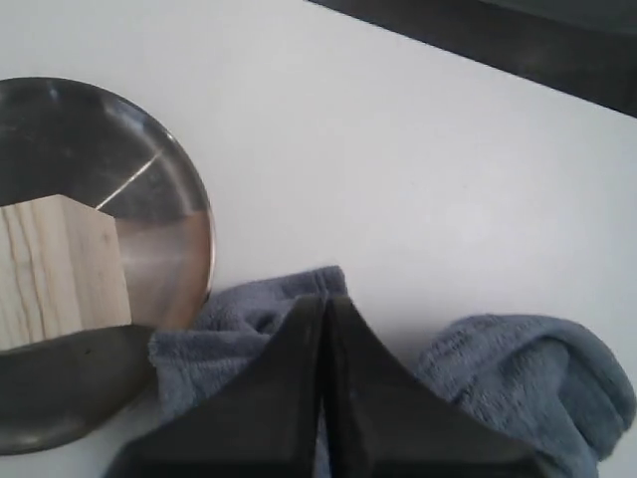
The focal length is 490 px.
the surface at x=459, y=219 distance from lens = 369 mm
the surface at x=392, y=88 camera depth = 382 mm
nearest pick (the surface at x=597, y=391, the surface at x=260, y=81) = The surface at x=597, y=391
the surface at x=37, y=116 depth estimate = 362 mm
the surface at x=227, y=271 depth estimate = 355 mm
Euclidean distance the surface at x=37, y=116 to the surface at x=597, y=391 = 418 mm
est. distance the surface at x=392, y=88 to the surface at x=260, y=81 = 103 mm
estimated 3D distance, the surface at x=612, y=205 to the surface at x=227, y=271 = 294 mm
